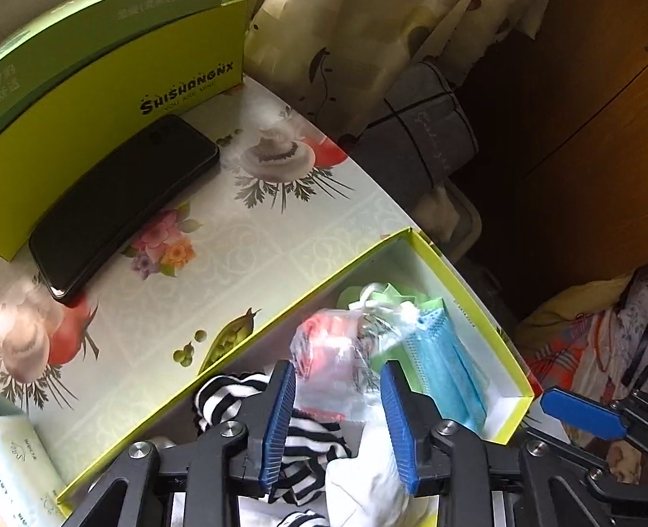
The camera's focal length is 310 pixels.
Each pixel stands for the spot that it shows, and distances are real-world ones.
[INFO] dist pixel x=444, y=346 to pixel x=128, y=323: 18.7 cm
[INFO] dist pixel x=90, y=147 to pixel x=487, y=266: 108.7 cm
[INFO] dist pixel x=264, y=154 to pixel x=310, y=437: 20.1 cm
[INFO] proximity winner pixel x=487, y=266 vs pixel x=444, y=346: pixel x=444, y=346
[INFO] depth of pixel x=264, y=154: 23.2 cm
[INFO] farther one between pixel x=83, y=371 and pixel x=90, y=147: pixel x=90, y=147
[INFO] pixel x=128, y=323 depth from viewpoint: 16.4 cm
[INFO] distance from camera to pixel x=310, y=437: 13.3 cm
